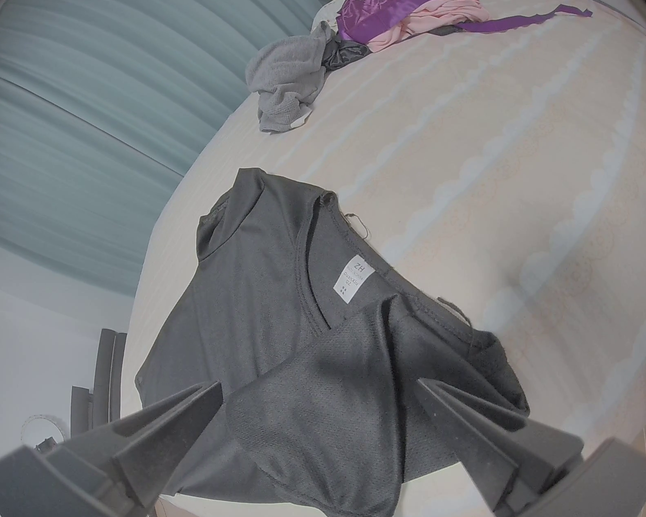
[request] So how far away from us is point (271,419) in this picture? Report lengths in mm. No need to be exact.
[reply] Somewhere near 132 mm.
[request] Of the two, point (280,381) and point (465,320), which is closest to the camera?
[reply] It's point (465,320).
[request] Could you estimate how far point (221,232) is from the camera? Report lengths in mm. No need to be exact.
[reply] Around 308 mm.
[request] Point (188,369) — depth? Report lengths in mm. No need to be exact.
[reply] 241 mm.
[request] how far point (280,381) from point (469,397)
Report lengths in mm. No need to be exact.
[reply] Looks like 130 mm.
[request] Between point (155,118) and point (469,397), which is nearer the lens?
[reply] That's point (469,397).
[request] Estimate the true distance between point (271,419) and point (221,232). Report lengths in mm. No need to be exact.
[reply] ~268 mm
